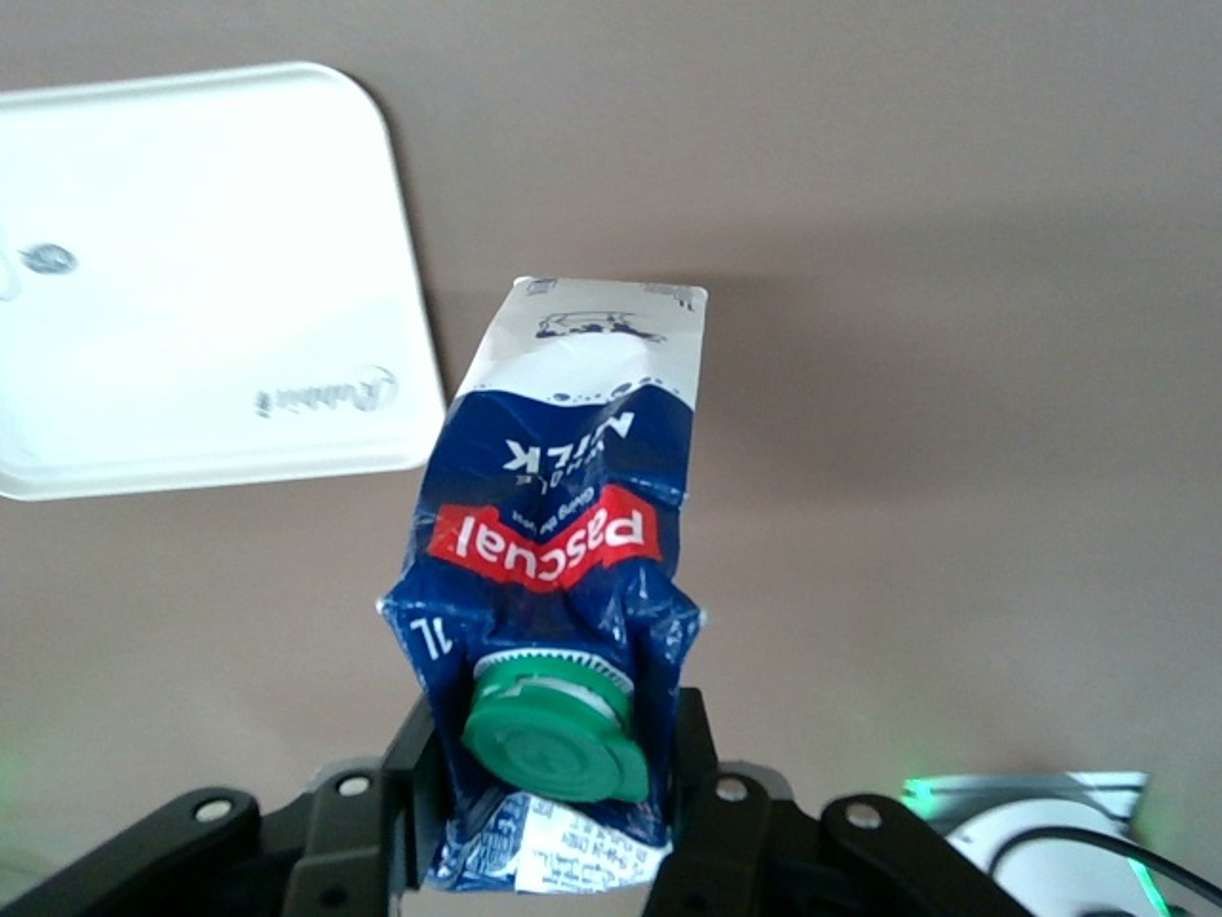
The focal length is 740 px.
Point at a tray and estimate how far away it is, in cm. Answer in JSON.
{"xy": [193, 266], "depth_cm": 40.6}
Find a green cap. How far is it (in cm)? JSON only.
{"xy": [556, 726], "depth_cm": 13.2}
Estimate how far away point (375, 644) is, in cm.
53.4
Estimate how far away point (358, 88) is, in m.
0.359
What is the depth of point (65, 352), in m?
0.431
